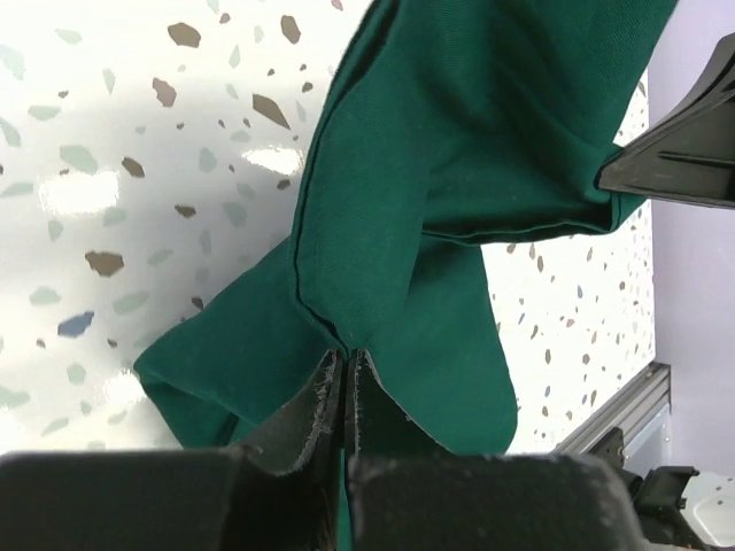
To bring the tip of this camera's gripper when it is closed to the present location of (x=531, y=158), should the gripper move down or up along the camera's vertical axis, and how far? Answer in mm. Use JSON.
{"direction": "up", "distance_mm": 86}

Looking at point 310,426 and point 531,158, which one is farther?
point 531,158

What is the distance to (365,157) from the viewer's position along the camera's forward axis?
0.168 metres

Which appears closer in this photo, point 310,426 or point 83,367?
point 310,426

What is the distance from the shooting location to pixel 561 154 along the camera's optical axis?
0.222m

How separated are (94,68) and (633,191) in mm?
312

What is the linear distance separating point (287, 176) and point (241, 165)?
1.36 inches

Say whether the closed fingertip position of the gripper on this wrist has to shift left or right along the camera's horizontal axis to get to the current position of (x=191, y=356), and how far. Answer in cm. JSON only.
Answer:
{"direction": "left", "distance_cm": 9.5}

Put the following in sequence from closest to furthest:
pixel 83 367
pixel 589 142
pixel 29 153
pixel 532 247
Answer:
pixel 589 142 < pixel 29 153 < pixel 83 367 < pixel 532 247

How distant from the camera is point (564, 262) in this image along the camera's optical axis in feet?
1.846

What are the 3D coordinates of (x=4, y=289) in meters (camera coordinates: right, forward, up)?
(-0.194, 0.232, -0.006)

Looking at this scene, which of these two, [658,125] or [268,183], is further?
[268,183]

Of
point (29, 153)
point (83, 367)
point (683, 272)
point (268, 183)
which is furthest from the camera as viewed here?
point (683, 272)

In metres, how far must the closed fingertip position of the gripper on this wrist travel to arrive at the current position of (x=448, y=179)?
0.128

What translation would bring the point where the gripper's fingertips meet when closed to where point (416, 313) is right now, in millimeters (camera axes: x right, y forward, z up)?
(39, 185, -1)

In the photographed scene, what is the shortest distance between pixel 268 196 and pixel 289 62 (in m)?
0.098

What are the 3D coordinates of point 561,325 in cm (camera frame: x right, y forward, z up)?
(23.8, 57.0, -5.9)

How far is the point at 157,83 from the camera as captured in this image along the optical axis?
0.267 metres

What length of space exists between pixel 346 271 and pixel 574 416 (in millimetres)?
566

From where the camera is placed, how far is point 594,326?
0.627 meters

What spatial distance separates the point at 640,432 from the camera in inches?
29.54

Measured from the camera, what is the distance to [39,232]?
239 millimetres

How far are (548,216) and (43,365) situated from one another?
299 millimetres

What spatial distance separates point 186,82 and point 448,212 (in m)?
0.182

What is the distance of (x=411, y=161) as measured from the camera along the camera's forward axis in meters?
0.185

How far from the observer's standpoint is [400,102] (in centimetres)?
17.5

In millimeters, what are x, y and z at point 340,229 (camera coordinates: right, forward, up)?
(-12, 162, 18)
